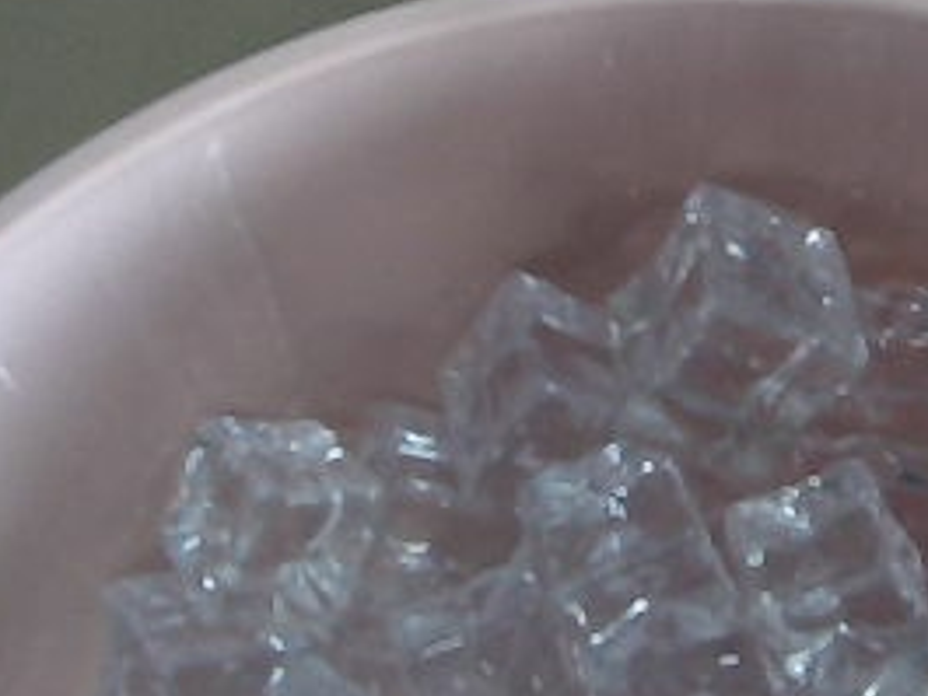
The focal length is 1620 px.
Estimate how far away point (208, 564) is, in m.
0.189
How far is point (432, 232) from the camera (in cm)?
18.0
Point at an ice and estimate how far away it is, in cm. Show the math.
Position in the image: (271, 508)
Opposite edges: (176, 503), (373, 532)
Size in the image = sqrt((373 - 176)^2 + (532 - 503)^2) = 199 px
Physical size: about 2.3 cm
Depth = focal length * physical size / size in the image = 1620 * 2.3 / 199 = 18.7 cm
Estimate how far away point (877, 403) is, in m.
0.192
